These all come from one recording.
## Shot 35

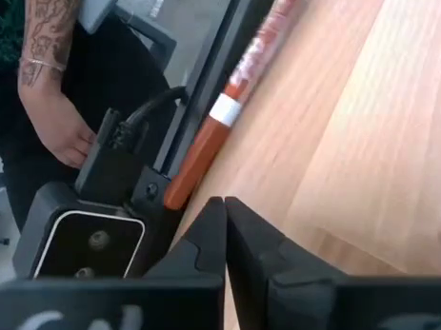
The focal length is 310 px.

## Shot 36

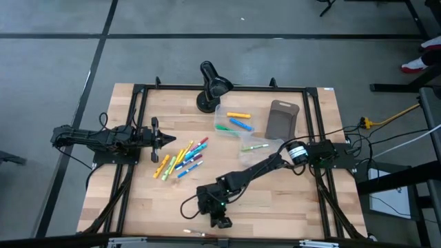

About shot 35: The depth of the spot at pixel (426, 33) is 0.109 meters.
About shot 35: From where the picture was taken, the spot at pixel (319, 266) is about 0.063 meters away.
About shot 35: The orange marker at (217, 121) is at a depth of 0.141 meters.
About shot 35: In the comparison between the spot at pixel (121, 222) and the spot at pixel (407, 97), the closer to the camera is the spot at pixel (407, 97).
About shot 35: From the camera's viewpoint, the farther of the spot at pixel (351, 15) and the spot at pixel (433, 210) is the spot at pixel (351, 15).
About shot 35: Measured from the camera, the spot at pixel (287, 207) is 0.121 meters away.
